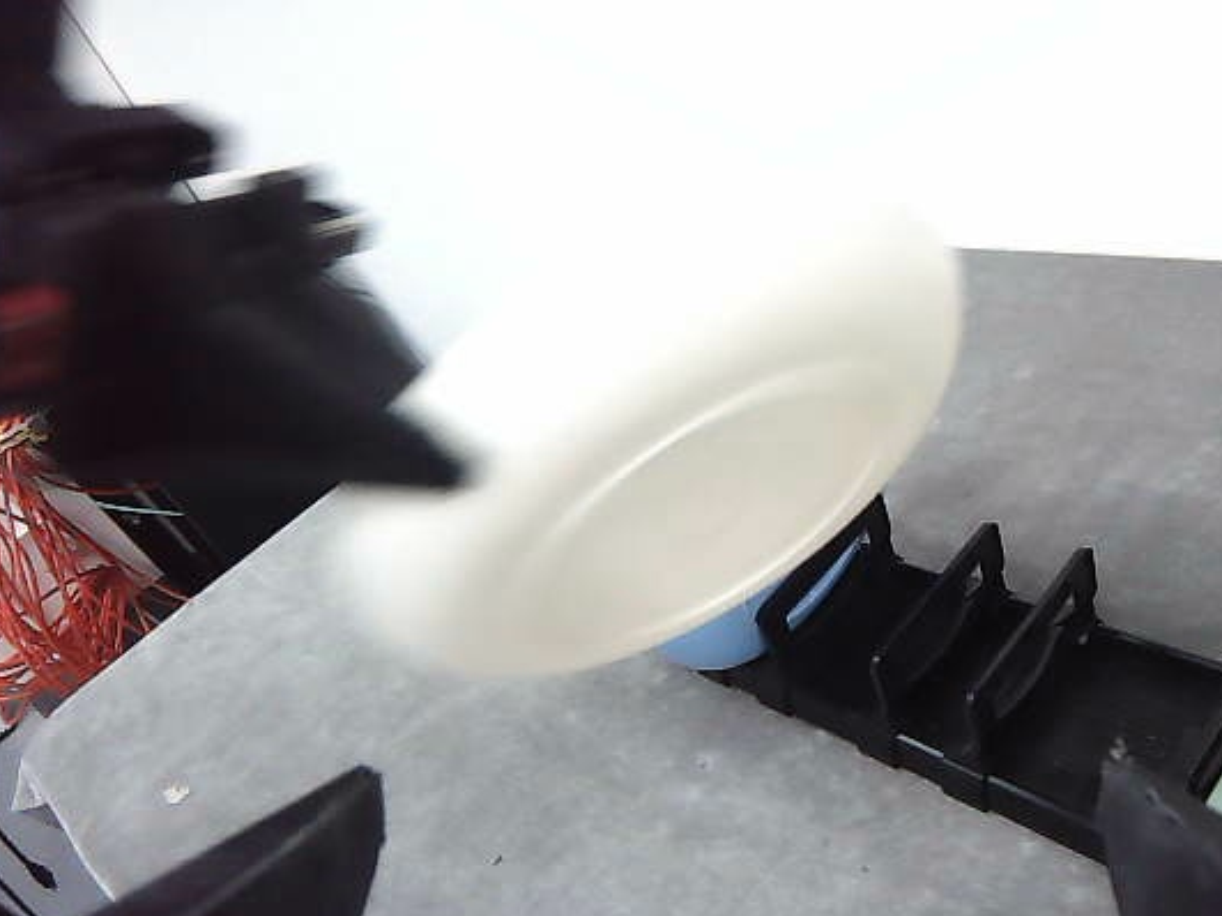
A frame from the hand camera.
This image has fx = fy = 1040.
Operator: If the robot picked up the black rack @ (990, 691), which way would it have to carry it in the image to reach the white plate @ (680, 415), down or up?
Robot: up
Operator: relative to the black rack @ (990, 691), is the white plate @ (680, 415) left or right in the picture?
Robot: left
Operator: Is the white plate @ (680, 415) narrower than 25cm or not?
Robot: yes
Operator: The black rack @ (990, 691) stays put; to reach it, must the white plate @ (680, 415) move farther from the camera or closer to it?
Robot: farther
